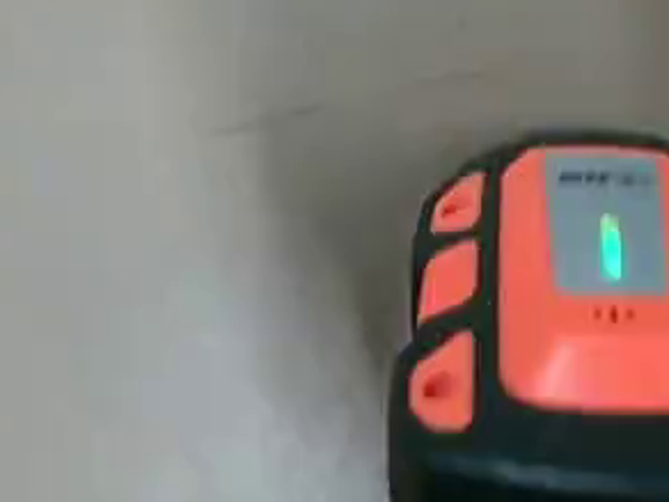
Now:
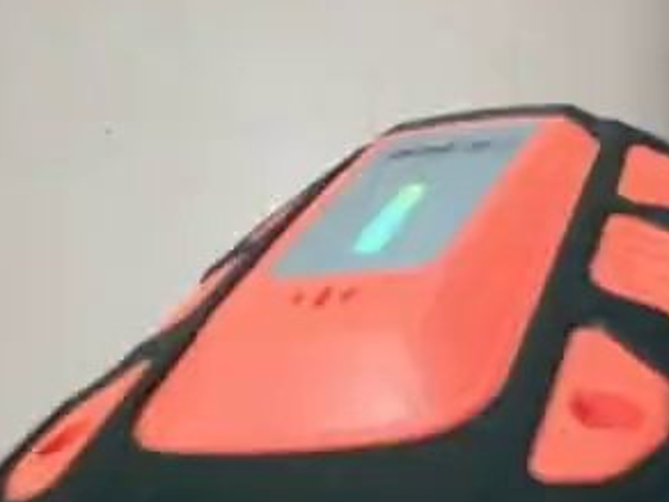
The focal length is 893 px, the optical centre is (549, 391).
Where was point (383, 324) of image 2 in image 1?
moved
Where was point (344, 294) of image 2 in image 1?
moved
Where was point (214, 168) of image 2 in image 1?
[97, 487]
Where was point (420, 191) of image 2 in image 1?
moved
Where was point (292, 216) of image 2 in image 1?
on the gripper
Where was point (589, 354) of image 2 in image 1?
moved
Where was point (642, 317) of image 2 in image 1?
on the gripper
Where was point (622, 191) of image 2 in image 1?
on the gripper
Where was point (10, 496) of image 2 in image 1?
on the gripper
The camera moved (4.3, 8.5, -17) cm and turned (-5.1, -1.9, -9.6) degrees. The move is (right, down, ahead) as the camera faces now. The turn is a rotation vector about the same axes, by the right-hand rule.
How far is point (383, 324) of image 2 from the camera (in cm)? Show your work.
Same point in image 1: it moved, so can't triangulate
Depth by eye ≈ 7.7 cm
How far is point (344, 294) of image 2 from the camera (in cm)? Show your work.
Same point in image 1: it moved, so can't triangulate
Depth by eye ≈ 8.3 cm
